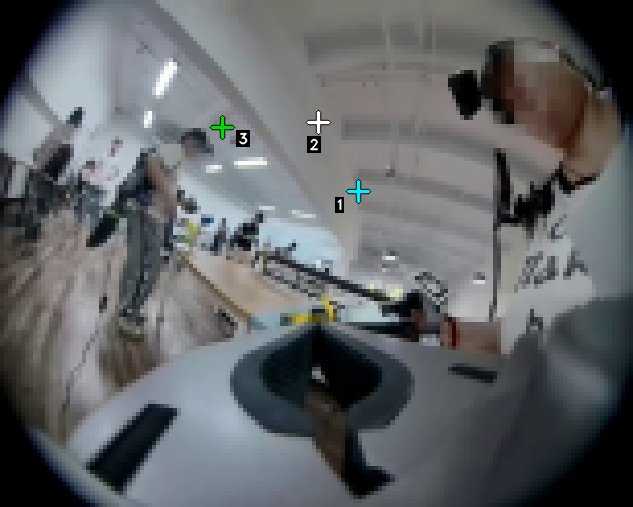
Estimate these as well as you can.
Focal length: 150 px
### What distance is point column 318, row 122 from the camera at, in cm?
Roughly 177 cm.

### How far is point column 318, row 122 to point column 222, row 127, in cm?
Roughly 292 cm.

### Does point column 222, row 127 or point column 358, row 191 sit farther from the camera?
Point column 358, row 191.

